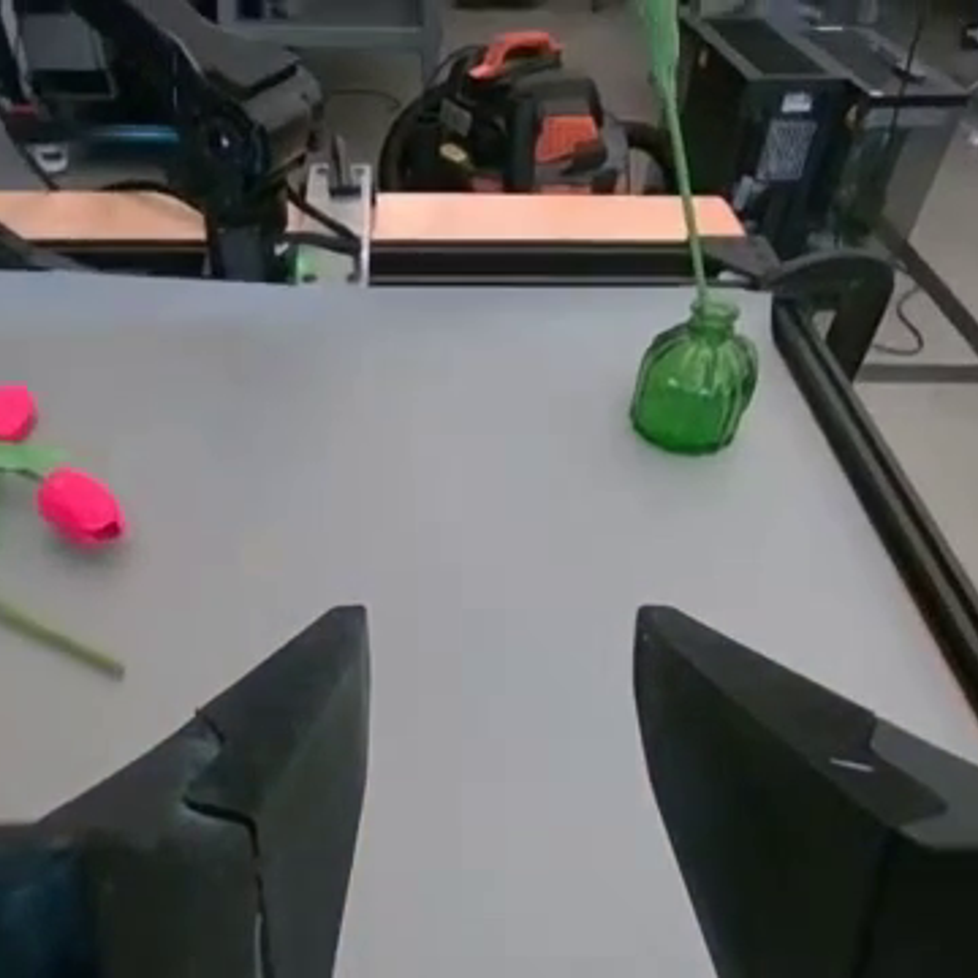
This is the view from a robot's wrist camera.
grip width for the green vase = 6 centimetres.
viewer distance to the green vase = 49 centimetres.
